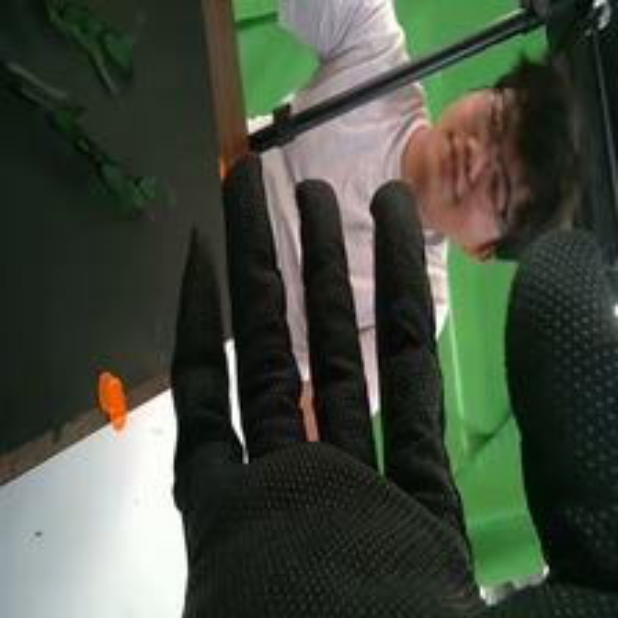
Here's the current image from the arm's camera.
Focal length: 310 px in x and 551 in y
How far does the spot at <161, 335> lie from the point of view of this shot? 22.9 cm.
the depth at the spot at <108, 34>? 21.0 cm.
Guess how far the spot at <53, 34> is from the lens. 16.9 cm.
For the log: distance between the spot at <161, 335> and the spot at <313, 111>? 35.8 cm.
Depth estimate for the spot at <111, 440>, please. 17.5 cm.
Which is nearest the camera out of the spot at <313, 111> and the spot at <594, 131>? The spot at <313, 111>.
